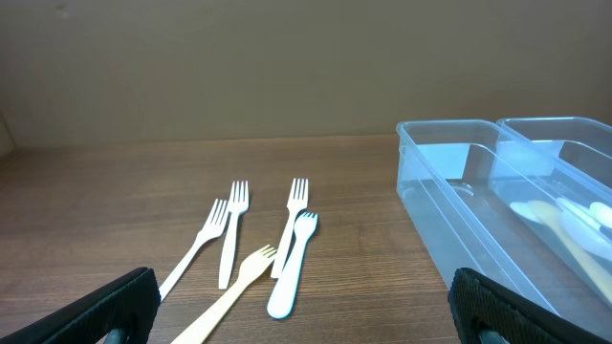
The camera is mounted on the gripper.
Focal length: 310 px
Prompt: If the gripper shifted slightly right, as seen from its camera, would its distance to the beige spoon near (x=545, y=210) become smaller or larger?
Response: smaller

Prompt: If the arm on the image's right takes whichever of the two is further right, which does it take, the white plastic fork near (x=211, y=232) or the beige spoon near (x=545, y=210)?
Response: the beige spoon

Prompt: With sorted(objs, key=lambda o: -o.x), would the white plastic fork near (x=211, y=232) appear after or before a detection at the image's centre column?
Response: after

